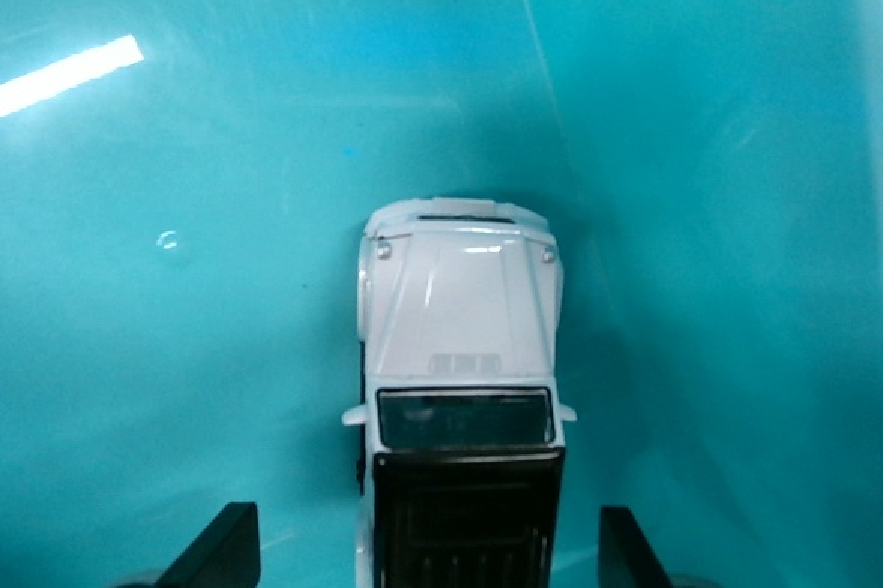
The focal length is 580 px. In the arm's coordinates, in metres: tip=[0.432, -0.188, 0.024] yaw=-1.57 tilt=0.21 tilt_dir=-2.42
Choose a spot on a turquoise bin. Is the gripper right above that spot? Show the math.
Turquoise bin: at (687, 102)
Going straight down, the gripper lands at: (434, 519)
Gap right in the picture ≈ 0.051 m
Gap up in the picture ≈ 0.110 m
Picture right, in the arm's axes = (cos(yaw), sin(yaw)) = (cos(-1.57), sin(-1.57)) = (0.001, -1.000)
Picture up, in the arm's axes = (-sin(yaw), cos(yaw)) = (1.000, 0.001)
Move = gap right · picture right + gap up · picture up = 0.051 · (0.001, -1.000) + 0.110 · (1.000, 0.001) = (0.110, -0.051) m
Goal = tip + move = (0.432, -0.188) + (0.110, -0.051) = (0.542, -0.239) m
Distance to move = √(0.110² + (-0.051)²) = 0.121 m
Lined up (within 0.02 m)? 0.121 ≥ 0.02, so no
